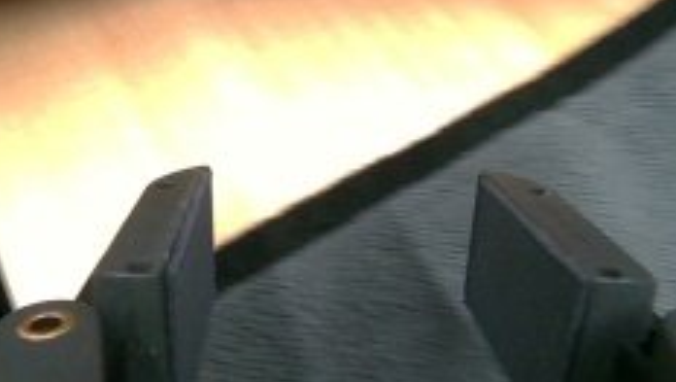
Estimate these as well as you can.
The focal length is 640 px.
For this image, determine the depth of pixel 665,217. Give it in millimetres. 133 millimetres
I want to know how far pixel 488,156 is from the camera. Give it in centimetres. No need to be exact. 14 centimetres
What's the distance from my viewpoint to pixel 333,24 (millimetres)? 160 millimetres
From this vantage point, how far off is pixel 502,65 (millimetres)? 157 millimetres
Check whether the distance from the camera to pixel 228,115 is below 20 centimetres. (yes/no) Yes
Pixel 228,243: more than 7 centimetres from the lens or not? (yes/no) Yes
